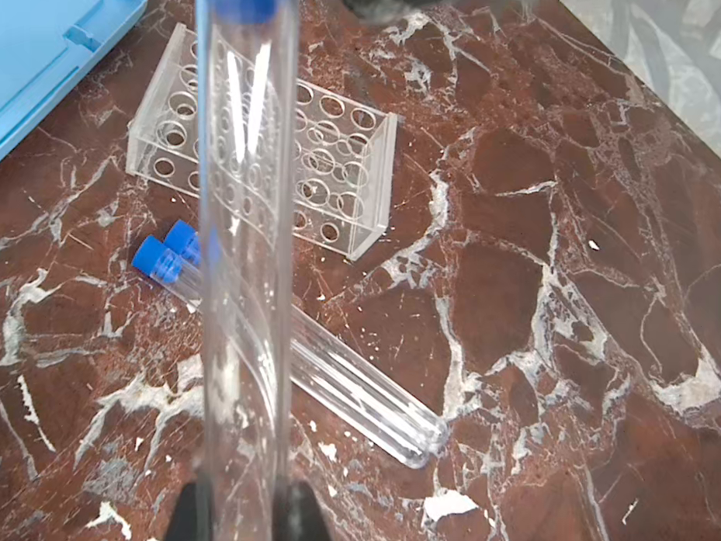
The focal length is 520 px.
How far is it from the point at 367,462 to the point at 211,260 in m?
0.197

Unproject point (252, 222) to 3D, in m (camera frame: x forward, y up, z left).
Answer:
(0.075, 0.007, 0.016)

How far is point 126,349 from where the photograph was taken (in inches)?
8.69

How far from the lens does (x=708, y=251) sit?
1.442 feet

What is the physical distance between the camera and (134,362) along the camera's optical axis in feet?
0.723

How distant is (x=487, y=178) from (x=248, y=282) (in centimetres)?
31.4

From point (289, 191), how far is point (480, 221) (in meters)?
0.285

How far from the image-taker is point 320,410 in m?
0.254

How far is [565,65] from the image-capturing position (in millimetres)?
468

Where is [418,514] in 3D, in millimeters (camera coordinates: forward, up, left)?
(258, -102, -23)

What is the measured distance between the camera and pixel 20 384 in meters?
0.195

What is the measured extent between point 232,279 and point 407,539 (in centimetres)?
20.8

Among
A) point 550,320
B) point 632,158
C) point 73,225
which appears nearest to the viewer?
point 73,225

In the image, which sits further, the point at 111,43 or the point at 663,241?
the point at 663,241

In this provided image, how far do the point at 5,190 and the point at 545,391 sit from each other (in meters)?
0.298

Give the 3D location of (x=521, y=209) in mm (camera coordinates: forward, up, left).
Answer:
(372, 40, -101)

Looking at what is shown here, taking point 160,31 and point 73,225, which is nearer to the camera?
point 73,225

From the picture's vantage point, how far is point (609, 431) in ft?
1.078

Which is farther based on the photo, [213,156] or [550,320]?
[550,320]

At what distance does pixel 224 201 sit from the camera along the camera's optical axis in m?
0.074

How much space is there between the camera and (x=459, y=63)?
40.8 centimetres

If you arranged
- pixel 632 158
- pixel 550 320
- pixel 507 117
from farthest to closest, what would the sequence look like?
pixel 632 158 > pixel 507 117 > pixel 550 320

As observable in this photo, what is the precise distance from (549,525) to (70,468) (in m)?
0.224
